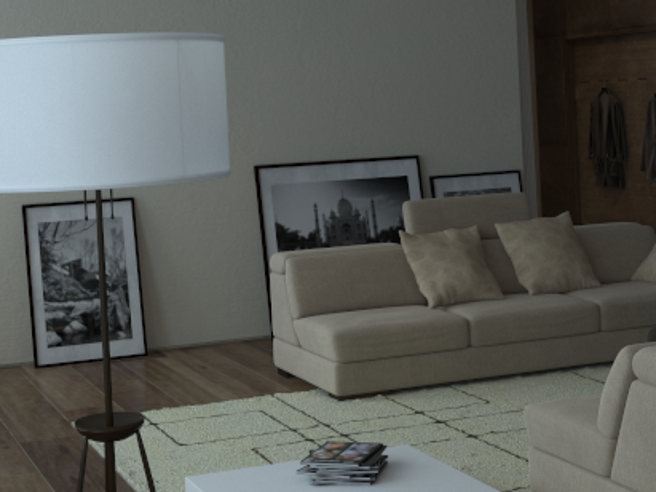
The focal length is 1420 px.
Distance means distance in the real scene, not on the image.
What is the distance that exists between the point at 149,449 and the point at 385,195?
11.7 feet

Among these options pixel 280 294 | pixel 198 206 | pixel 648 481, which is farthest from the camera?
pixel 198 206

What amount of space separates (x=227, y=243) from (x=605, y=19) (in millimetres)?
4566

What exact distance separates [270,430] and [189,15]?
3.37m

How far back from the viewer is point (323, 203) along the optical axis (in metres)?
9.41

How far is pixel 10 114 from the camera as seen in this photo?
11.1ft

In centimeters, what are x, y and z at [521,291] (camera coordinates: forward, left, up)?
(816, -111, -26)

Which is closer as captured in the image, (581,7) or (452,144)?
(452,144)

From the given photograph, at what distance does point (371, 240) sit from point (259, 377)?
176 cm

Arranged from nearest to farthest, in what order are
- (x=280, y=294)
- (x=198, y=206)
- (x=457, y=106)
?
(x=280, y=294) → (x=198, y=206) → (x=457, y=106)

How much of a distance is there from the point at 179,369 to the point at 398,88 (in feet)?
8.33

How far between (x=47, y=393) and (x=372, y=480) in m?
3.31

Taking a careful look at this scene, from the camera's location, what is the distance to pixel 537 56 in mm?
13220

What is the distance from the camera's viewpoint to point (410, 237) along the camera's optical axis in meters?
7.94

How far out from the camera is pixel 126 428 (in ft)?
12.2

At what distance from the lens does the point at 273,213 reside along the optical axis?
366 inches

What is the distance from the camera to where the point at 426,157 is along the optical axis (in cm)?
973

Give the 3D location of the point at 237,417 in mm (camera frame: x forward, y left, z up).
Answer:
(6976, 441, -826)

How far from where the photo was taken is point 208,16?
910 centimetres

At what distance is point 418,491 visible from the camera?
4.96 meters

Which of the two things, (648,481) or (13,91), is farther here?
(648,481)

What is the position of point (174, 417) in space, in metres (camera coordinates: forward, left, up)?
(7.08, 0.75, -0.84)
